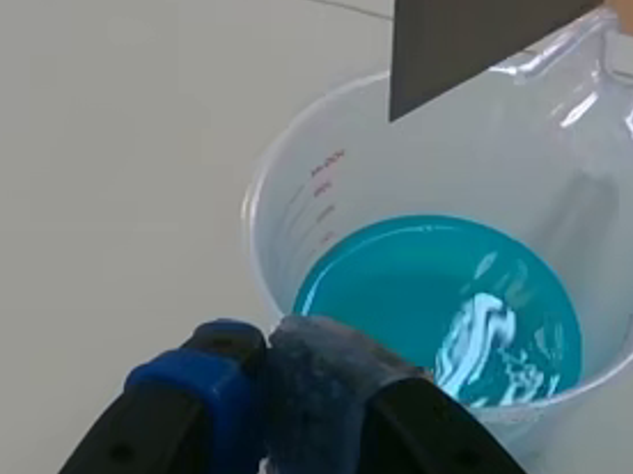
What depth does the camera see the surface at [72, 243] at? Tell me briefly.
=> I'd estimate 30.5 centimeters.
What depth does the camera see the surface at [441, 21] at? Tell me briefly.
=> I'd estimate 15.4 centimeters.
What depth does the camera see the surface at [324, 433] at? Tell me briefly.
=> I'd estimate 10.9 centimeters.
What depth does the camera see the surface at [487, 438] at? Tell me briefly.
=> I'd estimate 9.5 centimeters.
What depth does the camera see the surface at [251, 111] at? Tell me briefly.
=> I'd estimate 33.4 centimeters.
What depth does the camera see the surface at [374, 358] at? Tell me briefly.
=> I'd estimate 11.0 centimeters.
